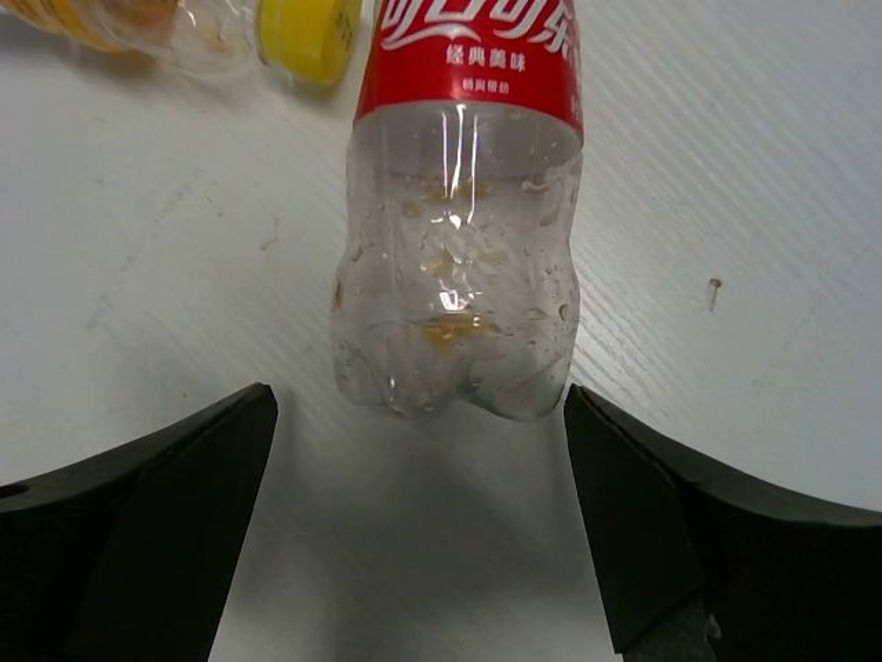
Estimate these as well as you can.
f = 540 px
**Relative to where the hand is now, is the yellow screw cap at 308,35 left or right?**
left

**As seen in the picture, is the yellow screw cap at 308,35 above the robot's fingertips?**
yes

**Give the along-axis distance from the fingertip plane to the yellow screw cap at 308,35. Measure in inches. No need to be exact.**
roughly 3 inches

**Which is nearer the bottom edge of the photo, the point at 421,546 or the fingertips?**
the point at 421,546

